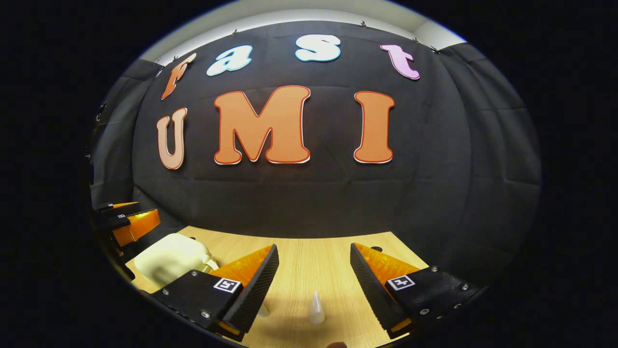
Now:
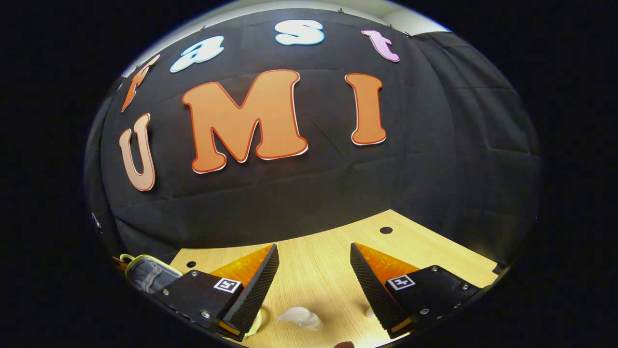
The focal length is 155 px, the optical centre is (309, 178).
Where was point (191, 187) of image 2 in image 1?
[210, 174]
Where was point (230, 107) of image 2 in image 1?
[250, 114]
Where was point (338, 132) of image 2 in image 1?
[341, 147]
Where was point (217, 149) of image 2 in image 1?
[236, 147]
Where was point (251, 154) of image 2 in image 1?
[262, 156]
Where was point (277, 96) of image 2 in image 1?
[289, 110]
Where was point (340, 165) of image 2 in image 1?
[339, 178]
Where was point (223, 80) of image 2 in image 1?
[248, 91]
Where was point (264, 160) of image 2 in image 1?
[271, 163]
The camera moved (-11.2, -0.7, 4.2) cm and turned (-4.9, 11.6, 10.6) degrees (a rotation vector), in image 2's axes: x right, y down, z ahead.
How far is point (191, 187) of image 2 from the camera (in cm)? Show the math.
In image 1: (210, 174)
Lens distortion: too large to triangulate
Depth ≈ 38.4 cm
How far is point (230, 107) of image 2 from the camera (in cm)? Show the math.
In image 1: (250, 114)
Lens distortion: too large to triangulate
Depth ≈ 33.9 cm
